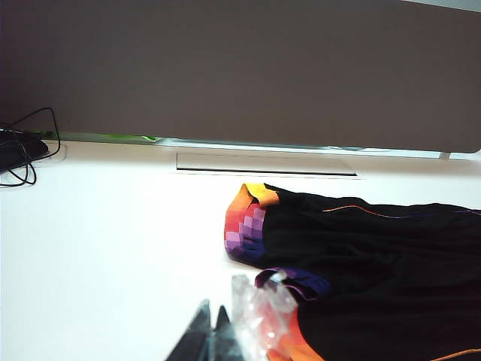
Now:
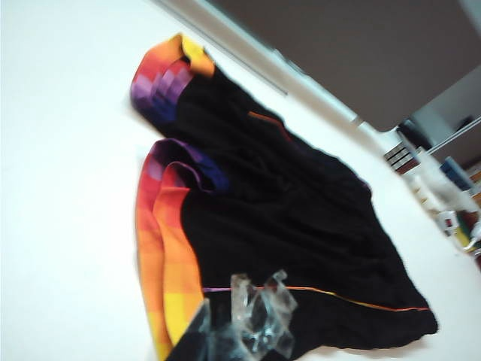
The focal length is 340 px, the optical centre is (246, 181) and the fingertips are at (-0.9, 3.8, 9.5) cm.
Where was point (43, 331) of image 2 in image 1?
out of view
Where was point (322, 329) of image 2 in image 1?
out of view
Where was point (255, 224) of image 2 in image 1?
[373, 309]
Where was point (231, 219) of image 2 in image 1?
[349, 315]
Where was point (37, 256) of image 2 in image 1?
out of view
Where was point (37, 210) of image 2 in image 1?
out of view
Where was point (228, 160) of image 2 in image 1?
[321, 263]
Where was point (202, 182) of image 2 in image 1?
[304, 293]
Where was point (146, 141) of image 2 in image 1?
[250, 280]
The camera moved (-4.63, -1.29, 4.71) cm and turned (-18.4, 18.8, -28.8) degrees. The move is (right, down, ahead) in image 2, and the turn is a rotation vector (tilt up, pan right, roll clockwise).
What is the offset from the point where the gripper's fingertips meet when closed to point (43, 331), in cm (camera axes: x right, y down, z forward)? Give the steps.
Same point in image 1: out of view, so can't triangulate
Depth ≈ 18.0 cm
Right of the camera = (x - centre x) × depth / focal length = (43 - 246) × 18.0 / 340 = -10.7 cm
Down from the camera = (y - centre y) × depth / focal length = (331 - 181) × 18.0 / 340 = 7.9 cm
From the fingertips = (right, down, depth) - fingertips = (-10.7, 7.9, 18.0) - (-0.9, 3.8, 9.5) = (-9.8, 4.1, 8.5) cm
Between the fingers? no
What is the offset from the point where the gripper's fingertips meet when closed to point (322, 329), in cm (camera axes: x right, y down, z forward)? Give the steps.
Same point in image 1: out of view, so can't triangulate
Depth ≈ 31.8 cm
Right of the camera ≈ 7.0 cm
Down from the camera ≈ 13.7 cm
From the fingertips = (right, down, depth) - fingertips = (7.0, 13.7, 31.8) - (-0.9, 3.8, 9.5) = (7.9, 9.9, 22.3) cm
Between the fingers? no
